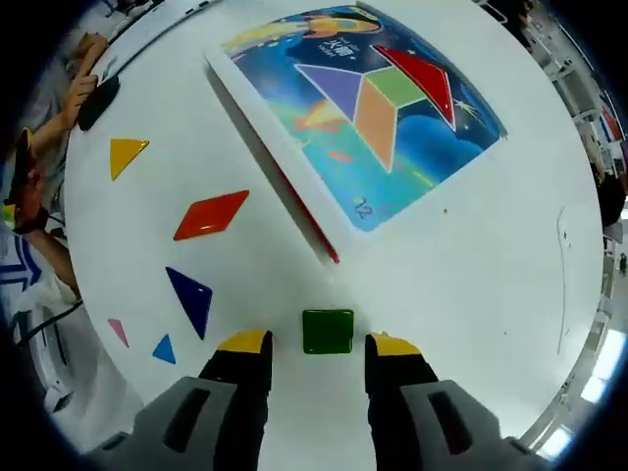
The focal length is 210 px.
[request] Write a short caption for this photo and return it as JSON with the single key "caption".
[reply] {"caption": "A robot gripper over a white table with colourful geometric pieces and an illustrated book"}
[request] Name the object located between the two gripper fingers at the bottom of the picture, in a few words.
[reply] A green square piece
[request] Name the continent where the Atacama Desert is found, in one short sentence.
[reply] The Atacama Desert is in South America.
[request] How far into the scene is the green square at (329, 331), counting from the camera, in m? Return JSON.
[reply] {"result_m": 0.120}
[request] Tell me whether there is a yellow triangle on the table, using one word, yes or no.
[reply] Yes
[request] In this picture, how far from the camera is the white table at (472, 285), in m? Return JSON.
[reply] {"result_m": 0.123}
